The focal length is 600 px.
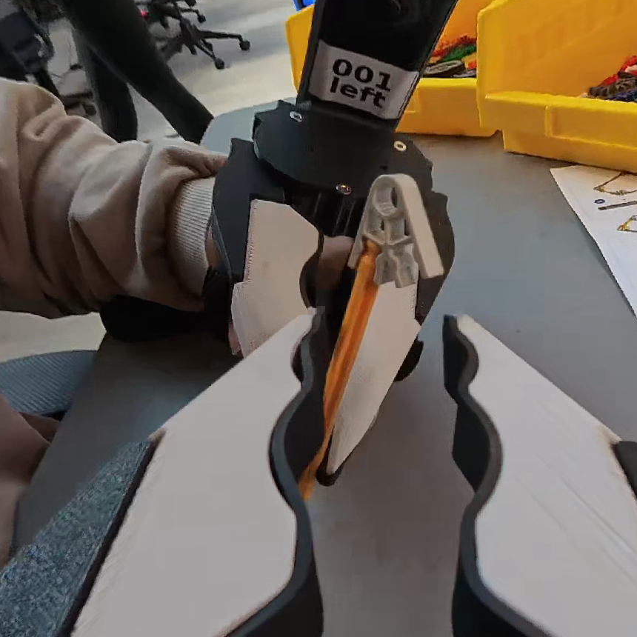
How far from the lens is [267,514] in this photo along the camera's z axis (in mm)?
80

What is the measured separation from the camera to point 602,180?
0.42m

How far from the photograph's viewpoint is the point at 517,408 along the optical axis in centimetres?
9.8

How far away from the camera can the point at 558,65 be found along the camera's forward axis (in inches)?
19.95

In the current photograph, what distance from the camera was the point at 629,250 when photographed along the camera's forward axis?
33.8 cm

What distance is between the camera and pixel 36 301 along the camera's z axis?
446 millimetres

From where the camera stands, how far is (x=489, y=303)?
0.34 m

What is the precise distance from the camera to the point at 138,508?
84 mm

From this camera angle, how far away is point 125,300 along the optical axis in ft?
1.40
